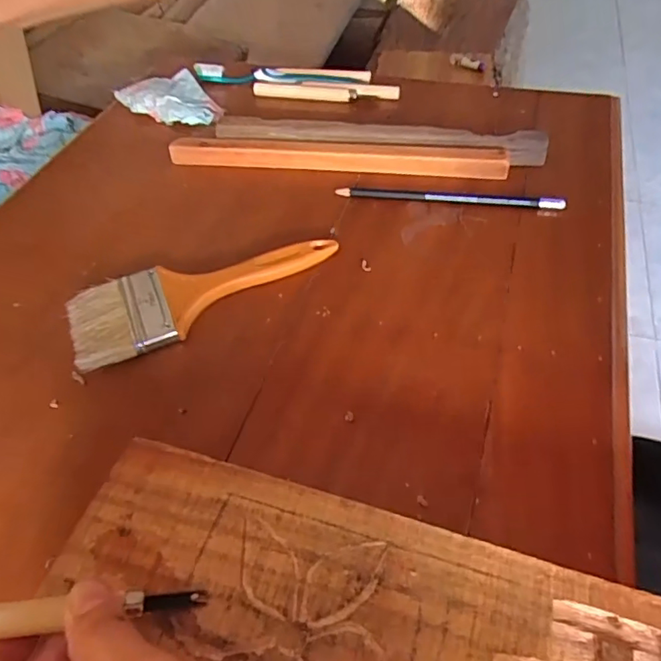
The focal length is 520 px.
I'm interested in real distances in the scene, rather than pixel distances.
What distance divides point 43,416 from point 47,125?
0.51m

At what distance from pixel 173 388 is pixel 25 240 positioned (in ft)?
0.70

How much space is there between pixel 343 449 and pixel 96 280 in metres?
0.23

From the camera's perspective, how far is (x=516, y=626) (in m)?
0.20

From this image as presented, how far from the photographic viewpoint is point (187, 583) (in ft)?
0.69

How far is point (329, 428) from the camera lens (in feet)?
0.98

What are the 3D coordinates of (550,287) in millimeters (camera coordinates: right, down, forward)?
(151, -29, 357)

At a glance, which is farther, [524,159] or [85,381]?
[524,159]

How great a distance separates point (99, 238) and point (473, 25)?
117.6 cm

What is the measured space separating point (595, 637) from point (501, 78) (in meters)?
1.19

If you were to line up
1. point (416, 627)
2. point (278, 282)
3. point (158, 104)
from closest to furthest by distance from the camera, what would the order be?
point (416, 627), point (278, 282), point (158, 104)

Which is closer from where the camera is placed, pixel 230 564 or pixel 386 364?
pixel 230 564

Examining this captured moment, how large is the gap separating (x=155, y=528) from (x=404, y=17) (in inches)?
54.49

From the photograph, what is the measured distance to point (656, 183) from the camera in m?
1.50

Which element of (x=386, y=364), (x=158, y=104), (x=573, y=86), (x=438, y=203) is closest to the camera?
(x=386, y=364)

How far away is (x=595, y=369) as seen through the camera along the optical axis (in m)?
0.31

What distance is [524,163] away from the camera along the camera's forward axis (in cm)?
43.8

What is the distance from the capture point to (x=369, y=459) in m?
0.29

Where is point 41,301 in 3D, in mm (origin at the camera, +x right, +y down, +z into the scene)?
(-210, -21, 374)

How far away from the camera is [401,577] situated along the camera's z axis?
0.682 ft

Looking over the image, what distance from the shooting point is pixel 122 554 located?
0.22 meters

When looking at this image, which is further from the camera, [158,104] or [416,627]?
[158,104]

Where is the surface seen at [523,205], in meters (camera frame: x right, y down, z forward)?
(0.149, -0.096, 0.404)
